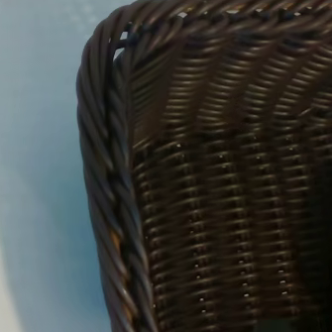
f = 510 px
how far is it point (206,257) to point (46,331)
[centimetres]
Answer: 6.0
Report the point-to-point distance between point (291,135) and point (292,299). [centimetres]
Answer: 6.1
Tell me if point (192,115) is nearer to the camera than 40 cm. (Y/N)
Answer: Y
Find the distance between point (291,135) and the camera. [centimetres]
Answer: 18.9
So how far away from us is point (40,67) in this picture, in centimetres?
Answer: 17.7
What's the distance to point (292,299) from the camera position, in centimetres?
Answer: 18.7
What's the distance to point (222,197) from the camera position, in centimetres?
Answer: 18.2
